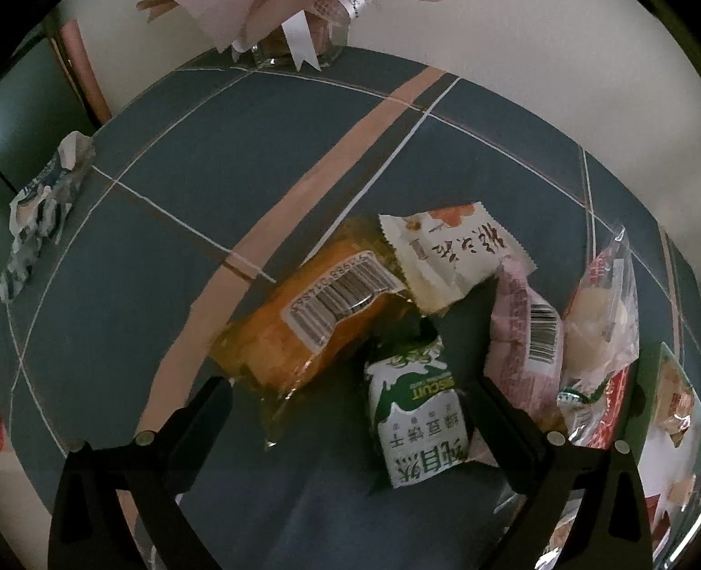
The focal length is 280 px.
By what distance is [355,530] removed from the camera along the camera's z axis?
106 mm

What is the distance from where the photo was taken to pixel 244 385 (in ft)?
0.440

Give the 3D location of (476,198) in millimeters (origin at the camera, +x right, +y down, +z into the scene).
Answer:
(98, -68, 195)

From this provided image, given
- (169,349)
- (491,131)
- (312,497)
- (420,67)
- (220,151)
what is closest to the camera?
(312,497)

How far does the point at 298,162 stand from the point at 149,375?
18.3 cm

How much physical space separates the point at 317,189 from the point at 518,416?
17.8cm

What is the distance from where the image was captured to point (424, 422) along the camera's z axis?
0.340ft

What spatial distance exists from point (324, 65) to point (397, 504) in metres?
0.437

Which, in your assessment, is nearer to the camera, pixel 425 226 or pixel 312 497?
pixel 312 497

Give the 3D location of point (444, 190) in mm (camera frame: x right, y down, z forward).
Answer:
(71, -72, 196)

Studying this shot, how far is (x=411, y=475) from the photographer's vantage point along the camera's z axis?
0.095 meters

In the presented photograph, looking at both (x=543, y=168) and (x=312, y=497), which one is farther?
(x=543, y=168)

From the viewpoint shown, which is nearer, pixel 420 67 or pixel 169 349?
pixel 169 349

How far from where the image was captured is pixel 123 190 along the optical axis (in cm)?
18.7

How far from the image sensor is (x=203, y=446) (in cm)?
6.9

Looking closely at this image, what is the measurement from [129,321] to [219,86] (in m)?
0.301

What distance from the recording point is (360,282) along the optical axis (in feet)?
0.407

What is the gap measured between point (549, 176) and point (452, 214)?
165 mm

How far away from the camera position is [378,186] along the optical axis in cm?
19.3

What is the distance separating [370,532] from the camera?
0.346 ft

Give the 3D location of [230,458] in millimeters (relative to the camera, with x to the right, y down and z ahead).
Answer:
(-64, 91, 118)

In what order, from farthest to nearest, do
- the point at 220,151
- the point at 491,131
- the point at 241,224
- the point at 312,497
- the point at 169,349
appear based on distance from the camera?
the point at 491,131 > the point at 220,151 > the point at 241,224 > the point at 169,349 > the point at 312,497

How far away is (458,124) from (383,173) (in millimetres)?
124
